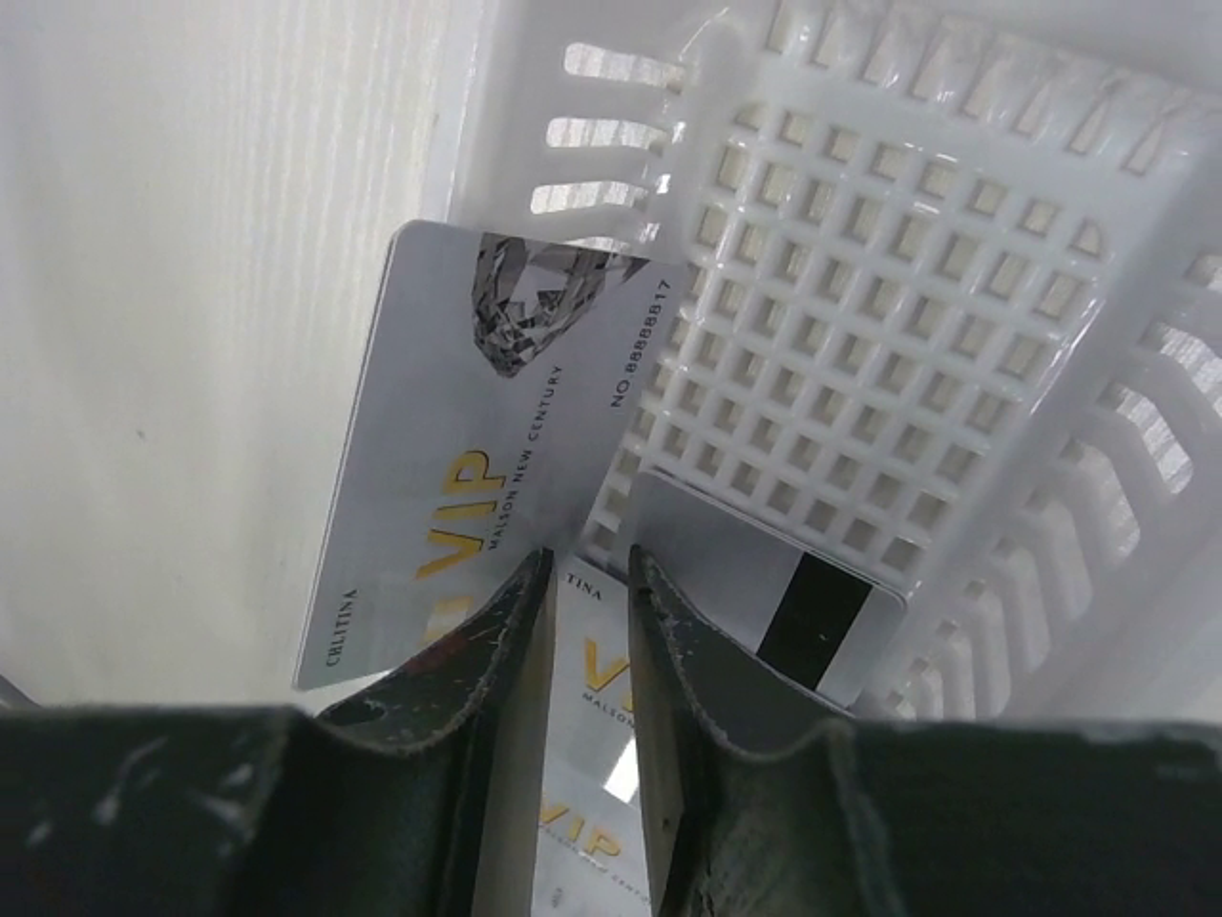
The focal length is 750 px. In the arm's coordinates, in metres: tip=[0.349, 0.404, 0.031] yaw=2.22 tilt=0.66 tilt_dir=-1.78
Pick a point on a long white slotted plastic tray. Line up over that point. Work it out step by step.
Long white slotted plastic tray: at (944, 363)
Where the gripper would land: (612, 546)
Error right in the image ≈ 0.056 m
Error up in the image ≈ 0.046 m
Image right, in the arm's axes = (cos(yaw), sin(yaw)) = (cos(2.22), sin(2.22)) = (-0.605, 0.797)
Image up, in the arm's axes = (-sin(yaw), cos(yaw)) = (-0.797, -0.605)
Move = error right × image right + error up × image up = 0.056 × (-0.605, 0.797) + 0.046 × (-0.797, -0.605) = (-0.071, 0.017) m
New position = tip + move = (0.349, 0.404) + (-0.071, 0.017) = (0.278, 0.421) m
Distance to move = √((-0.071)² + 0.017²) = 0.073 m
Lined up before the move (within 0.02 m)? 0.073 ≥ 0.02, so no
